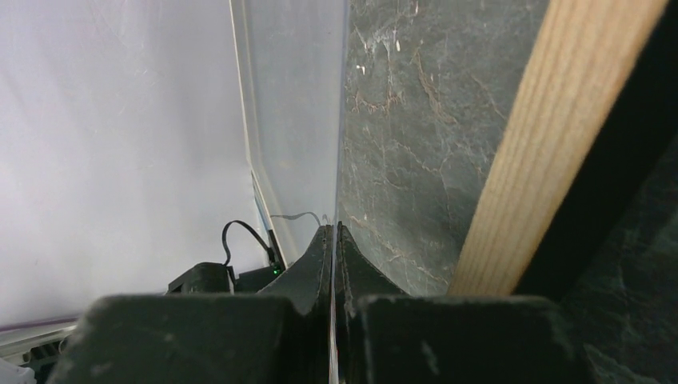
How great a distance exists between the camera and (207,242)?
2.541 feet

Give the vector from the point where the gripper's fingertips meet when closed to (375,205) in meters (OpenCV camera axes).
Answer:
(0.020, -0.011, 0.019)

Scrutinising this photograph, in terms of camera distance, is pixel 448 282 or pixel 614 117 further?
pixel 448 282

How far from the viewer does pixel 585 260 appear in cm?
7.2

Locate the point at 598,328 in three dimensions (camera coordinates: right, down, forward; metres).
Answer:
(0.055, 0.029, 0.072)

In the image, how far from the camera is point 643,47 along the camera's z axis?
0.142 ft

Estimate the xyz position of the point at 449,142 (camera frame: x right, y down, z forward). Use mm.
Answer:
(35, -16, 107)

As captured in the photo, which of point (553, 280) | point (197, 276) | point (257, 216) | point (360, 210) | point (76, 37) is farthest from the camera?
point (257, 216)

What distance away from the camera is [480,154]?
9.6 centimetres

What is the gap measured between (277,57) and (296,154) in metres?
0.088

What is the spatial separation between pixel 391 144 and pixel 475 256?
75 mm

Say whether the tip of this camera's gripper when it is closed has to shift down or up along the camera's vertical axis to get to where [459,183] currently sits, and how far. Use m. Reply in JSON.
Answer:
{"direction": "up", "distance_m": 0.020}

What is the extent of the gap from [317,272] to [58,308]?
89.8cm

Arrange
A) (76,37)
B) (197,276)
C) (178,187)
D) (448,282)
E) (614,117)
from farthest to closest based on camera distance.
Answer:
(178,187), (76,37), (197,276), (448,282), (614,117)

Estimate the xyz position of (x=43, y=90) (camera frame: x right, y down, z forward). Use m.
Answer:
(-0.467, -0.163, 0.544)

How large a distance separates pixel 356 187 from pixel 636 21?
0.489ft

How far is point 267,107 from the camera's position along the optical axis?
0.401 meters

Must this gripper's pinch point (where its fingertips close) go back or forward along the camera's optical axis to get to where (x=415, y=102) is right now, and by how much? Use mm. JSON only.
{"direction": "back", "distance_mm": 29}

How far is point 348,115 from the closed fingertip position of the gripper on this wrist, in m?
0.065

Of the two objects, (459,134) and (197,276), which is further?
(197,276)

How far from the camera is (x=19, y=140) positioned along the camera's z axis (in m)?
0.565

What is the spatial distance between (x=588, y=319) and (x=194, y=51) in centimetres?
65.2

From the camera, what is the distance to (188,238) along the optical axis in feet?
2.472

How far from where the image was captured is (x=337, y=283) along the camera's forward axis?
86mm

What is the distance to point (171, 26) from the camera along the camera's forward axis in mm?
559

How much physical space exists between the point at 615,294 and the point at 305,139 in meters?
0.227
